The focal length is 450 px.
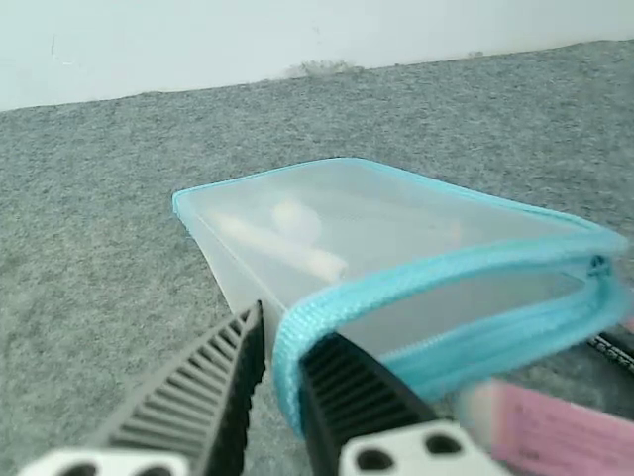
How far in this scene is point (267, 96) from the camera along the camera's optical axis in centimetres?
34.2

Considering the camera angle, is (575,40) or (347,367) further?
(575,40)

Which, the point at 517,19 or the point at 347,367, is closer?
the point at 347,367

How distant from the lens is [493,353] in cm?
14.2

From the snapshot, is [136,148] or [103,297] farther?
[136,148]

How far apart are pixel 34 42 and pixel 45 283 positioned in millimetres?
223

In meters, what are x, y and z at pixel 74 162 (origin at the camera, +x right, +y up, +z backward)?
(-0.165, 0.053, -0.307)

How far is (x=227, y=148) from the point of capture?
0.994 ft

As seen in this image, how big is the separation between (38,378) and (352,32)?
0.320m

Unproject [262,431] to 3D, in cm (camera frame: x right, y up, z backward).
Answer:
(-2.2, -7.8, -18.2)

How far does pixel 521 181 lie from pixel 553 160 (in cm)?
2.9

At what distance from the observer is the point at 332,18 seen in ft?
1.167

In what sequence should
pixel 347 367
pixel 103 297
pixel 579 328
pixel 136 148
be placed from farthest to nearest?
pixel 136 148, pixel 103 297, pixel 579 328, pixel 347 367

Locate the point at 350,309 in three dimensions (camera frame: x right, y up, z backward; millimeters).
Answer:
(8, -16, -106)

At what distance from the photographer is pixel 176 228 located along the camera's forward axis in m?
0.255

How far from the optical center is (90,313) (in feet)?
0.735

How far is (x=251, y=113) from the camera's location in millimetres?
329

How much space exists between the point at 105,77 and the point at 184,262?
0.715 feet

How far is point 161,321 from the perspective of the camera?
218 millimetres

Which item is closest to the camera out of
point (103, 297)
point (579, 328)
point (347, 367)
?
point (347, 367)

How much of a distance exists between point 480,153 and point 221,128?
0.177m

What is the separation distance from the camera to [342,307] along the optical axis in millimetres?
106

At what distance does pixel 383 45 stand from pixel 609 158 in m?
0.191
